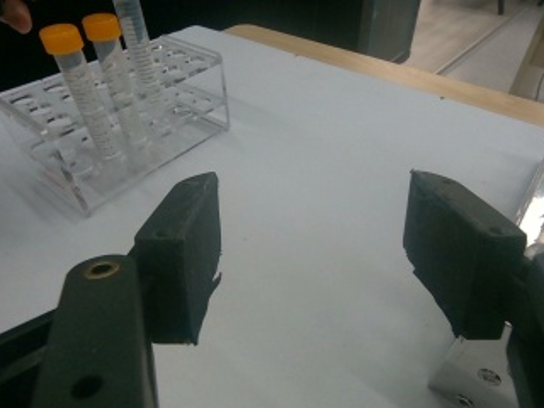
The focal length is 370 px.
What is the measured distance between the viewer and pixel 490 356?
137 mm

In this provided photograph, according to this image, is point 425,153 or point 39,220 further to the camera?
point 425,153

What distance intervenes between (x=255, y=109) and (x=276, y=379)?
0.275 meters

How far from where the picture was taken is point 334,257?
24.3cm

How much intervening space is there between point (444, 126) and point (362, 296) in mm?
219

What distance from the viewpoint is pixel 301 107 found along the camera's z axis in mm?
389

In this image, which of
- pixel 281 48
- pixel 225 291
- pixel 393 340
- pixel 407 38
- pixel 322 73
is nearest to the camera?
pixel 393 340

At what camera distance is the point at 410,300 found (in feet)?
0.714

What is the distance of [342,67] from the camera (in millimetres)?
506

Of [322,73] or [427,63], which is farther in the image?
[427,63]

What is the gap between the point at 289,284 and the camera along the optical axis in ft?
0.752

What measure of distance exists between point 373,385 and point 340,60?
17.93 inches

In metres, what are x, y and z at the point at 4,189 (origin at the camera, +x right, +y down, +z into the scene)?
(-0.216, -0.012, 0.306)

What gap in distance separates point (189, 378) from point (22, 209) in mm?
196

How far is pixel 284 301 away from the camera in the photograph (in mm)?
221

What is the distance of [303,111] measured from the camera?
1.258ft

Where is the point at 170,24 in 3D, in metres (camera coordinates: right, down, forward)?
(-0.287, -0.511, 1.061)

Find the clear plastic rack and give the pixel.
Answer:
(109, 116)
